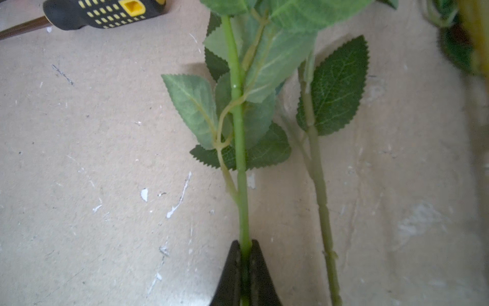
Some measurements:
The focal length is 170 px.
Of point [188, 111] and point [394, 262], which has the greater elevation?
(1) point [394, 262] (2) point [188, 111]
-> 2
